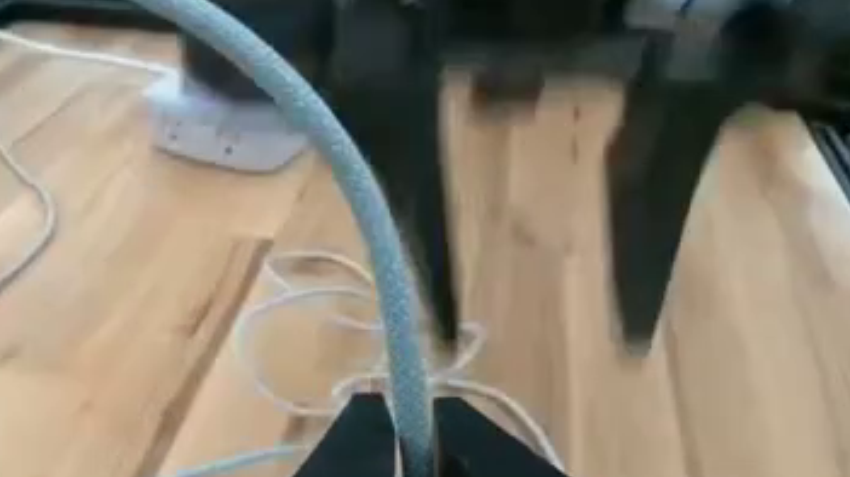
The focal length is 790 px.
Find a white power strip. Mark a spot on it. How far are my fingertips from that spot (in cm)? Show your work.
Where the fingertips would meet: pixel (410, 434), depth ≈ 11.0 cm
White power strip: pixel (216, 131), depth ≈ 53.0 cm
Forward = object depth − fingertip depth = 53.0 − 11.0 = 42.0 cm
Right of the fingertips ≈ -9.2 cm
Down from the fingertips ≈ -13.0 cm
Total distance = √(forward² + right² + down²) = √(42.0² + (-9.2)² + (-13.0)²) = 44.9 cm
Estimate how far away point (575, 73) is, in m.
0.219
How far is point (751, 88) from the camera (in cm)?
19.8
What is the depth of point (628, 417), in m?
0.366
